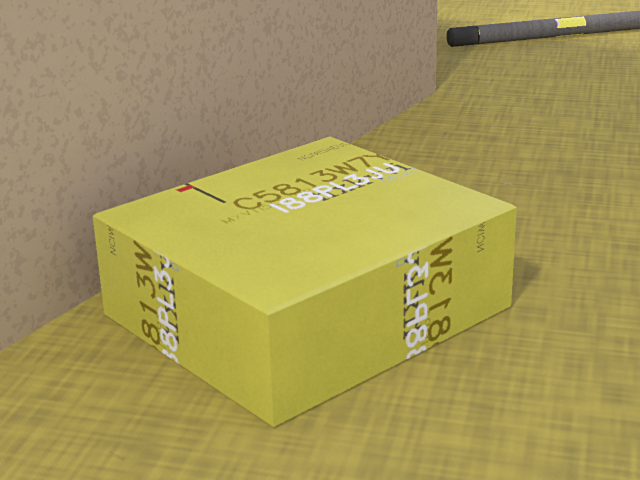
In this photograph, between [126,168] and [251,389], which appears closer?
[251,389]

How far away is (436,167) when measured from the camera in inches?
15.60

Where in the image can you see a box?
[304,271]

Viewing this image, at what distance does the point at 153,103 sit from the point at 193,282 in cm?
7.6

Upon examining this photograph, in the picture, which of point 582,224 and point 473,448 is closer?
point 473,448

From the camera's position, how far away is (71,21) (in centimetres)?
28.6

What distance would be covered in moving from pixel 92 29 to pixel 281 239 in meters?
0.07

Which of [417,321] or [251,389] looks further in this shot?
[417,321]

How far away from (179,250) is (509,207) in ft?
0.28

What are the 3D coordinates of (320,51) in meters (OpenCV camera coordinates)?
(0.000, -0.064, 0.389)

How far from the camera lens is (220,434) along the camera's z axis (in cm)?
25.5

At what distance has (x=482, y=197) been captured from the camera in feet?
0.97

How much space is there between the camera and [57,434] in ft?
0.84

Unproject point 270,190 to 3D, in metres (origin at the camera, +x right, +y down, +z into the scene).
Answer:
(-0.013, -0.013, 0.303)

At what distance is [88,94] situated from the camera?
0.975ft

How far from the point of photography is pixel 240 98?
355mm

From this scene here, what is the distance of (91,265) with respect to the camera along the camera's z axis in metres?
0.31

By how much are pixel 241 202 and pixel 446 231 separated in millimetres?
55
